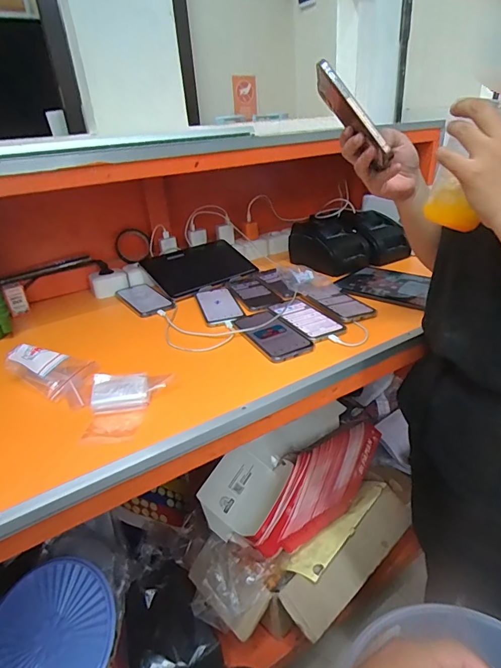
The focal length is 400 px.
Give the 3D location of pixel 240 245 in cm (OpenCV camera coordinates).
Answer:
(-2.9, -25.3, 113.7)

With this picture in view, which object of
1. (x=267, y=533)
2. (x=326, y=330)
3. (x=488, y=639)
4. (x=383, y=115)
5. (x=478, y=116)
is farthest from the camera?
(x=383, y=115)

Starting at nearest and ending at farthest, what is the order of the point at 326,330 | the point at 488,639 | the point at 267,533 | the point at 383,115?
the point at 488,639
the point at 326,330
the point at 267,533
the point at 383,115

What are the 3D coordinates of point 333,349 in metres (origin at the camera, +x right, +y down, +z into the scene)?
(0.135, 0.026, 0.650)

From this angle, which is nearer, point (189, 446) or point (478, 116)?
point (478, 116)

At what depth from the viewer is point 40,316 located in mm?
927

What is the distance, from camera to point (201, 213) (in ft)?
3.470

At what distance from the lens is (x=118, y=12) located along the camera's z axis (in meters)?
0.867

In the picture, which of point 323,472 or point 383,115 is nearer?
point 323,472

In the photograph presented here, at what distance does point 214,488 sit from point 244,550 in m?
0.155

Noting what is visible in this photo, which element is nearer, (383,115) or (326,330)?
(326,330)

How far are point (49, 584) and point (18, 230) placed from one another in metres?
0.702

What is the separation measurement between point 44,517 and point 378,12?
62.08 inches

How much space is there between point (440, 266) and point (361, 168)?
7.01 inches

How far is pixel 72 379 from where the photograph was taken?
0.607 metres

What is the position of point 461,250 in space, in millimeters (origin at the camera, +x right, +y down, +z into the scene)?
(263, -104, 499)

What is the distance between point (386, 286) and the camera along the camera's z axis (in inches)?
34.22

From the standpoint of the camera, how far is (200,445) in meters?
0.501

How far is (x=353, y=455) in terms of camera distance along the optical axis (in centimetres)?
100.3

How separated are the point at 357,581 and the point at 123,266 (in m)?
0.921

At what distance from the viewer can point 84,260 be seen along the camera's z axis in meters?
1.043

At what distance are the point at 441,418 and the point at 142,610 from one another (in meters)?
0.766

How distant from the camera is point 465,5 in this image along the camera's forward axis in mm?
1277
